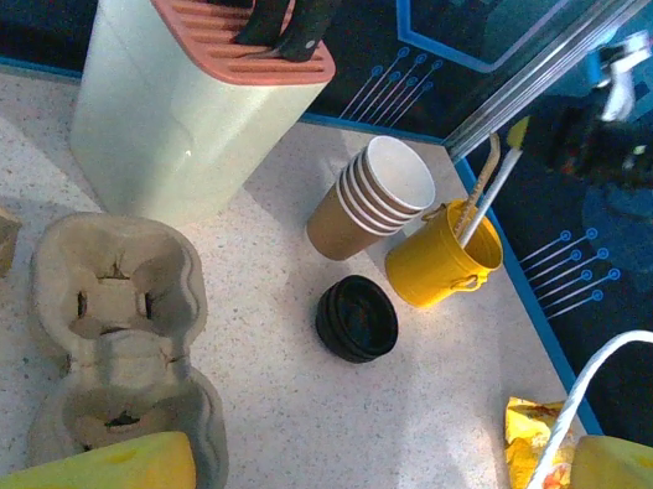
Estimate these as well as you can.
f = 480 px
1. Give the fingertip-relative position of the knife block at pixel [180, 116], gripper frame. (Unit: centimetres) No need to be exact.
left: 14cm, up: 3cm and forward: 27cm
